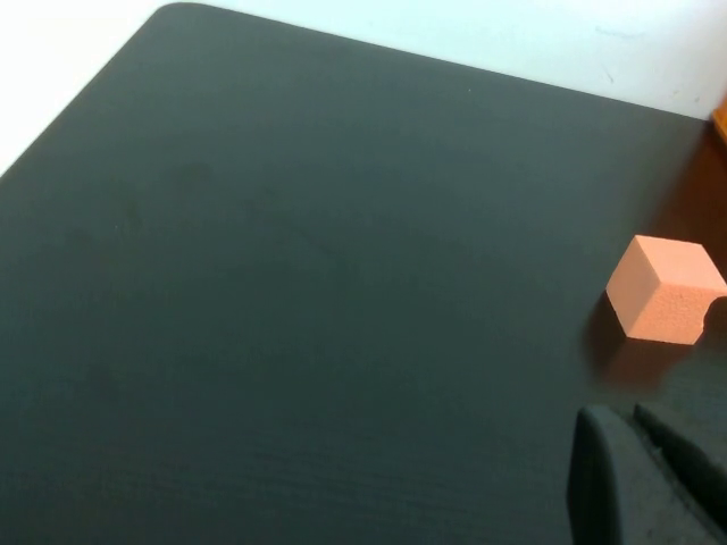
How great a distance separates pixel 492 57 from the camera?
0.56 m

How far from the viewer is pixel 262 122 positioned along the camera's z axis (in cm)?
42.9

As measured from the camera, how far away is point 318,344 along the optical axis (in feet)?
0.96

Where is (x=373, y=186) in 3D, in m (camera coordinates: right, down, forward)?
(0.008, -0.055, 0.397)

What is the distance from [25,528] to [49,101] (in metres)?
0.43

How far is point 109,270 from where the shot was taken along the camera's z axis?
0.30 m

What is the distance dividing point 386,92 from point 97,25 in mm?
227

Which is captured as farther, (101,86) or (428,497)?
(101,86)

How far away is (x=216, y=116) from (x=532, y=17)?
274 millimetres

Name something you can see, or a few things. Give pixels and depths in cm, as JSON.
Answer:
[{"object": "orange cube", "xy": [665, 288], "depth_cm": 31.9}]

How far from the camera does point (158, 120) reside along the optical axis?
1.328 ft

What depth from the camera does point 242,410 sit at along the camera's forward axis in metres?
0.26

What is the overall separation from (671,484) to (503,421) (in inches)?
7.90

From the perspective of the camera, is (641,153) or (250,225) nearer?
(250,225)

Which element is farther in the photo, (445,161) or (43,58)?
(43,58)

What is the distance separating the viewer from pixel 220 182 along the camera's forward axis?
1.213 ft

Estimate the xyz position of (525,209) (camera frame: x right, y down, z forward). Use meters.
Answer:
(0.099, -0.043, 0.410)

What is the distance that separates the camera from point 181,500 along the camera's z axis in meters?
0.23
